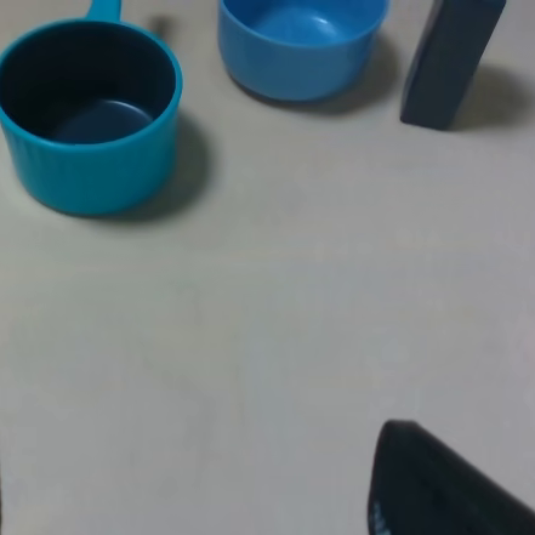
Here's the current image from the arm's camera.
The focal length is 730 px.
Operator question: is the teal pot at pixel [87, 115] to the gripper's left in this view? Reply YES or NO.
YES
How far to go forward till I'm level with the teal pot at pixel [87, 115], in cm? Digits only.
39.7
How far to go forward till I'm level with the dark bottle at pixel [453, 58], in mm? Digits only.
352
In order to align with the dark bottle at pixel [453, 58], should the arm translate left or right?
right
